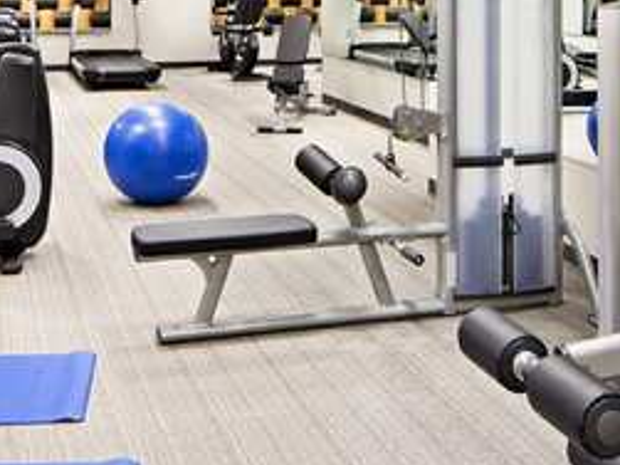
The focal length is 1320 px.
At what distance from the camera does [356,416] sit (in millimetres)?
3900

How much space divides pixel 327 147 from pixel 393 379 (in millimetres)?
5508

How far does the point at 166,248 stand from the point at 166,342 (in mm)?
357

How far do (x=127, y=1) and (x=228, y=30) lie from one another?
201 centimetres

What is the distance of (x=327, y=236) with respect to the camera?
4806mm

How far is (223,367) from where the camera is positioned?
4404mm

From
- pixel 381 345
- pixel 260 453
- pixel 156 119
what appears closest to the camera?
pixel 260 453

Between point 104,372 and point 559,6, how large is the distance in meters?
2.18

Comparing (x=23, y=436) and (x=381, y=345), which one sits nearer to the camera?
(x=23, y=436)

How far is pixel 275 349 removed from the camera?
181 inches

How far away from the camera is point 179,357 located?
4.51 m

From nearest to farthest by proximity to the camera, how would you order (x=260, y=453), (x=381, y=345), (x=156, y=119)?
(x=260, y=453), (x=381, y=345), (x=156, y=119)

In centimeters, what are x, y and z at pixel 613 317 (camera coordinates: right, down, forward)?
(71, 20, 311)

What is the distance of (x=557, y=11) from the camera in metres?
4.98

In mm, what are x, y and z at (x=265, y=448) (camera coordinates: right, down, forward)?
(-123, 596, 3647)

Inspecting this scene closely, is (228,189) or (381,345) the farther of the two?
(228,189)

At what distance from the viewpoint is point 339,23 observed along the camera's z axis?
14856mm

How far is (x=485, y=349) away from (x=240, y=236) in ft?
6.44

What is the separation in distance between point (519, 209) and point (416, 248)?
3.54 ft

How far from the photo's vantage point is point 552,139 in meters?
5.08

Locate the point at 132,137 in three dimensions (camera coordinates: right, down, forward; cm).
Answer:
(-97, -52, 712)

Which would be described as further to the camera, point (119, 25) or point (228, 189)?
point (119, 25)

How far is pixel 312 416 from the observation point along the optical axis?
3901 millimetres
